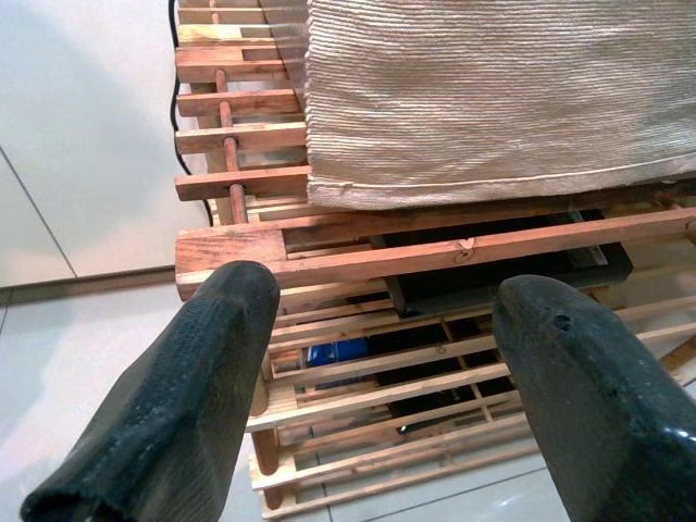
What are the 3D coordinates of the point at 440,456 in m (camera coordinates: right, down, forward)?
(0.156, 0.338, 0.731)

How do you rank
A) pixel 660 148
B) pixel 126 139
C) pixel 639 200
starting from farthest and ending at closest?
pixel 126 139 > pixel 639 200 > pixel 660 148

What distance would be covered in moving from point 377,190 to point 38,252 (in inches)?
31.13

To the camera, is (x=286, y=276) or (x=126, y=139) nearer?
(x=286, y=276)

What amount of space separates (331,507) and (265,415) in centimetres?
47.1

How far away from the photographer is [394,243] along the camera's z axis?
0.825ft

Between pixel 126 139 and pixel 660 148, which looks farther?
pixel 126 139

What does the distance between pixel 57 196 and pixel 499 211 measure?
2.343 ft

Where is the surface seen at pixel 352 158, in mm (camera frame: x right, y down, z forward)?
(2, -45, 196)

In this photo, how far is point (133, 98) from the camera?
0.61 m

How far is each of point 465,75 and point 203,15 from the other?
0.38 meters

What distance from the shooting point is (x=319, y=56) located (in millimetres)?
169

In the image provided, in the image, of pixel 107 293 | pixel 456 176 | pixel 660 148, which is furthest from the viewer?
pixel 107 293

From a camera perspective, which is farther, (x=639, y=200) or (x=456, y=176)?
(x=639, y=200)

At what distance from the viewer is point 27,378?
80.7 cm

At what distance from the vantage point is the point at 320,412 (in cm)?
35.4

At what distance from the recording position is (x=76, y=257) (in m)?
0.78

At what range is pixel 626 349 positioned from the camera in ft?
0.21

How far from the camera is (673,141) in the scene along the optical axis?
0.24m

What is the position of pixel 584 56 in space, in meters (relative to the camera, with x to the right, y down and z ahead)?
(0.100, -0.086, 0.181)

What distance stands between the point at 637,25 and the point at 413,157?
0.11 meters

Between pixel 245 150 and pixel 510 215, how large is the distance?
18.0 centimetres

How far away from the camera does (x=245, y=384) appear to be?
0.08m
